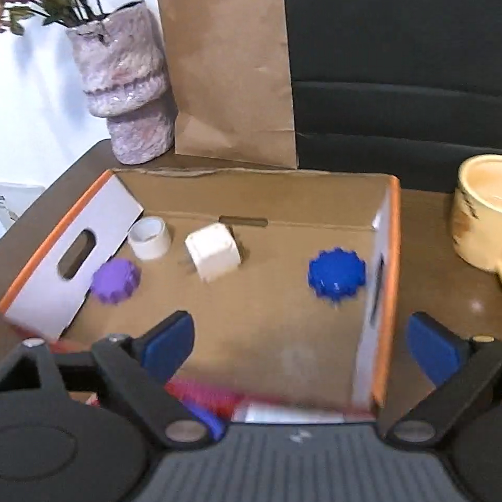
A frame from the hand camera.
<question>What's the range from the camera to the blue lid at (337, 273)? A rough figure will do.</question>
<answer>Depth: 342 mm.</answer>
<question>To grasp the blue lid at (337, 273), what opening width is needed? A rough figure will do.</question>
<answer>Looks like 51 mm.</answer>
